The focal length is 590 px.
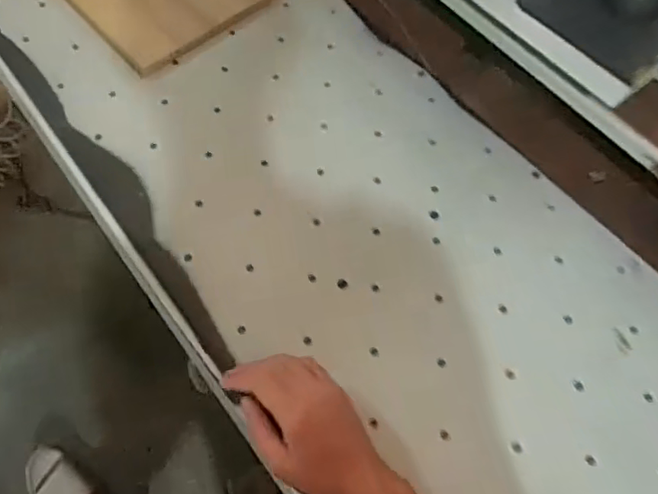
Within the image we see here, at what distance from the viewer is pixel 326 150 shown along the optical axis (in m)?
0.75

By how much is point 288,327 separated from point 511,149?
1.236 feet

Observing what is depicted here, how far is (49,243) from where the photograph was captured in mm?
1555

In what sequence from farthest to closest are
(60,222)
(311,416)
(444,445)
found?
1. (60,222)
2. (444,445)
3. (311,416)

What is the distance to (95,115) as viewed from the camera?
0.70 meters

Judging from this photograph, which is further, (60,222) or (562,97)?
(60,222)

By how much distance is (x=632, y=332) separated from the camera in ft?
2.39

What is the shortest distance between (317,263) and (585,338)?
0.972ft

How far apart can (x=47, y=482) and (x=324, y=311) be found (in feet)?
3.15

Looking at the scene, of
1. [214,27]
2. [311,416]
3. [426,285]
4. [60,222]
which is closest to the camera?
[311,416]

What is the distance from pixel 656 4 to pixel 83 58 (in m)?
0.69

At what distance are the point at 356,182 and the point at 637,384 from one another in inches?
14.03

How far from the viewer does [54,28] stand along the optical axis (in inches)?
28.93

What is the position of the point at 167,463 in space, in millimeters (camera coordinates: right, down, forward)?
(-401, 522, 1451)

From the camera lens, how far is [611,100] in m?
0.67

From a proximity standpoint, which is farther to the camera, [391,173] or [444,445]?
[391,173]

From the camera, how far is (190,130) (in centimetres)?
71.6

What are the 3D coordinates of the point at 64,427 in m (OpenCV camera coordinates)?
(-0.686, 0.465, 1.480)

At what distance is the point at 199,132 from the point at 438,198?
30.5 cm

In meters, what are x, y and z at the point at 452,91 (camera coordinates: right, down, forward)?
(0.164, -0.219, 0.838)

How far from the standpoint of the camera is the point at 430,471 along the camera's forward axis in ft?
2.05

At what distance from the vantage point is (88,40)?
0.73 meters

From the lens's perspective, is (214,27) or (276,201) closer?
(276,201)
